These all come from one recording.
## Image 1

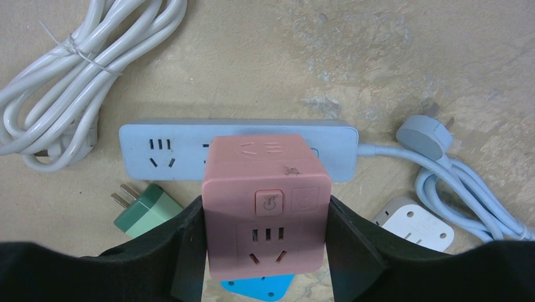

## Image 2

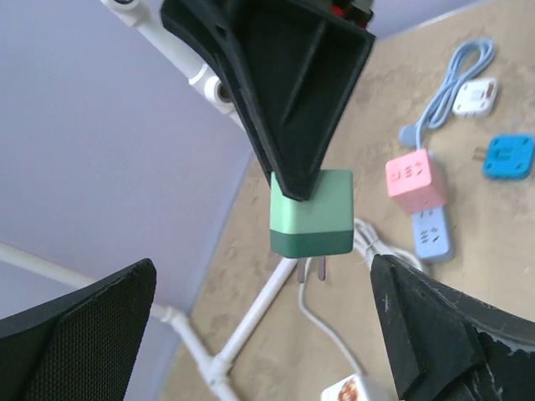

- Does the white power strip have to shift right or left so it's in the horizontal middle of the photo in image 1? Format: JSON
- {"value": "left"}
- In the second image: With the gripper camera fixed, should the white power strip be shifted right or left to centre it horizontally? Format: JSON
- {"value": "left"}
